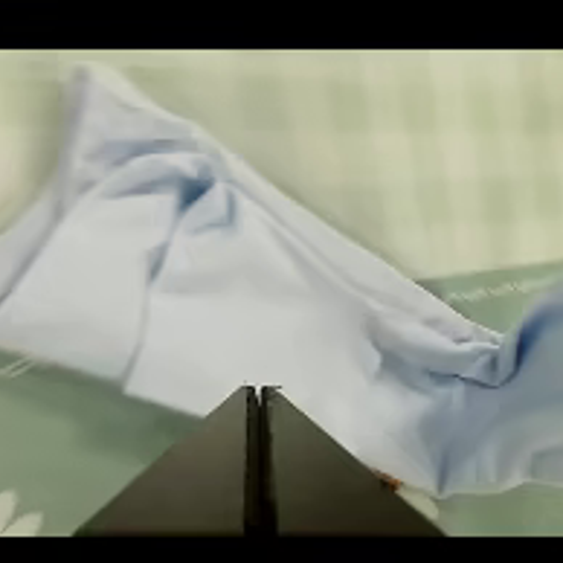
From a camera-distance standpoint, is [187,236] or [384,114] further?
[384,114]

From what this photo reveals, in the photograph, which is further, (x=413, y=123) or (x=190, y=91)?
(x=413, y=123)

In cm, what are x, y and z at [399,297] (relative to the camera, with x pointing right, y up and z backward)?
(9.2, -1.3, -54.7)

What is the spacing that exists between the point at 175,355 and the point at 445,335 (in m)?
0.241

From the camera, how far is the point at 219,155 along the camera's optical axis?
466 mm

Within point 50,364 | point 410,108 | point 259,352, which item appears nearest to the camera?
point 50,364

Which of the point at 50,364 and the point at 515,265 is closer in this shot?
the point at 50,364

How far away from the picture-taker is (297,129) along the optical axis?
50.6 cm

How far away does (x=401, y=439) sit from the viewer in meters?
0.528

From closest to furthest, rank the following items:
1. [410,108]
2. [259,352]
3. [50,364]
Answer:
[50,364], [259,352], [410,108]

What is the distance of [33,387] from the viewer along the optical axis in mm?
382

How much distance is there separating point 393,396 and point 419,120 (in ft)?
0.744

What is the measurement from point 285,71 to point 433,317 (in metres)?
0.224

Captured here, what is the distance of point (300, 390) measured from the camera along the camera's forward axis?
48.2 cm

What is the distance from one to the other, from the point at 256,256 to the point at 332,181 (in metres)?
0.091

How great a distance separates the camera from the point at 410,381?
1.782ft

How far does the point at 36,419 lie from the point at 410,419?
28.3cm

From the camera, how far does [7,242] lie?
0.383 m

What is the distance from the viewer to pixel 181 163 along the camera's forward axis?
44.9cm

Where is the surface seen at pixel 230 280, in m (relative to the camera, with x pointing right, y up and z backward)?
(-0.034, 0.001, -0.462)

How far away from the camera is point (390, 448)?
1.705ft

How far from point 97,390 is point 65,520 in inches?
2.92

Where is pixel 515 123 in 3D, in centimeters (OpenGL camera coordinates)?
(21.5, 14.6, -65.1)
